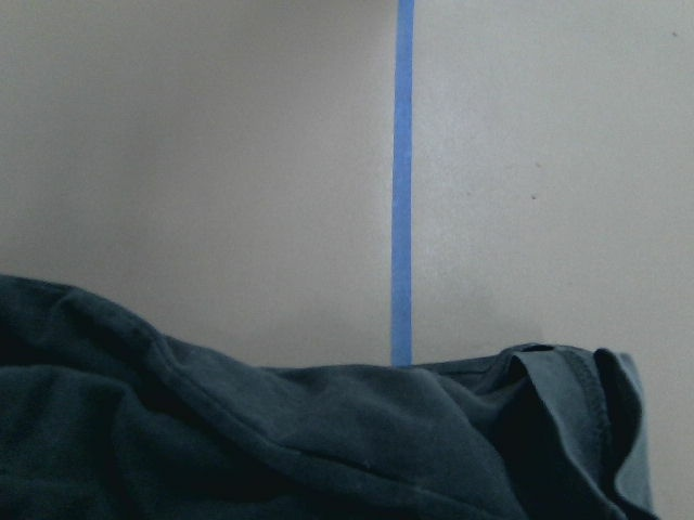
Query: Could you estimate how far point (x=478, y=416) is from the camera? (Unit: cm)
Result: Approximately 19.3 cm.
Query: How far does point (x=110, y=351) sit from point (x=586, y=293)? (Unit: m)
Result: Approximately 0.227 m.
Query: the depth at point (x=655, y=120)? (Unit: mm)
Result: Approximately 310 mm.
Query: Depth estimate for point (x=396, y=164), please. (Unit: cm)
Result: Approximately 27.1 cm.
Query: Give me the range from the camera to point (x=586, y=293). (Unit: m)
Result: Approximately 0.262 m.
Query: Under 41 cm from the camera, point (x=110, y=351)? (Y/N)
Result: Y.
